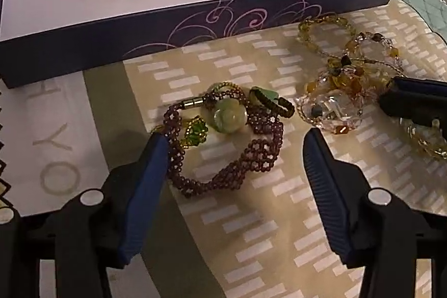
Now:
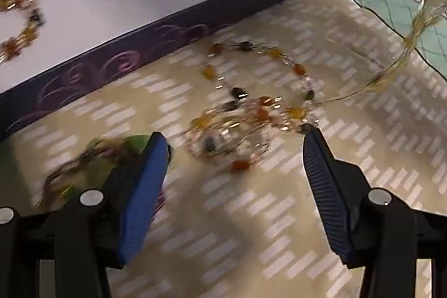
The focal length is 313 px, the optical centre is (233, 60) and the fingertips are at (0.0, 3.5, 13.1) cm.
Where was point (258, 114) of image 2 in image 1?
[357, 93]
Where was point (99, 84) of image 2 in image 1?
[225, 34]
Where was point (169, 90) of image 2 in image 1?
[285, 58]
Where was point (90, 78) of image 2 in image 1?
[225, 23]
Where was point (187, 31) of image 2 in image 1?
[307, 8]
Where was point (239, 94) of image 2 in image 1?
[342, 74]
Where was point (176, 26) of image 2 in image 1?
[303, 0]
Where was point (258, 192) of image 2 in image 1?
[353, 157]
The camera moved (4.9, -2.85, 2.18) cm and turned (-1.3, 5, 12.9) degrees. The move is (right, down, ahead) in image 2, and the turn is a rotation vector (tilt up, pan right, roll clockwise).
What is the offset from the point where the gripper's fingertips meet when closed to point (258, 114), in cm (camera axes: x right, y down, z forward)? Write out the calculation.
In image 1: (357, 93)
Lens distortion: too large to triangulate
Estimated depth ≈ 16.5 cm
Right of the camera = (x − centre x) × depth / focal length = (258 − 233) × 16.5 / 313 = 1.3 cm
Down from the camera = (y − centre y) × depth / focal length = (114 − 60) × 16.5 / 313 = 2.8 cm
Offset = (right, down, depth) − fingertips = (1.3, 2.8, 16.5) − (0.0, 3.5, 13.1) = (1.3, -0.7, 3.4) cm
Between the fingers? no
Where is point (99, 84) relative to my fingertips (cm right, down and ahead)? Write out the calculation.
In image 1: (225, 34)
Lens distortion: too large to triangulate
Estimated depth ≈ 15.9 cm
Right of the camera ≈ -7.3 cm
Down from the camera ≈ 1.3 cm
Offset = (right, down, depth) − fingertips = (-7.3, 1.3, 15.9) − (0.0, 3.5, 13.1) = (-7.3, -2.2, 2.8) cm
Between the fingers? no
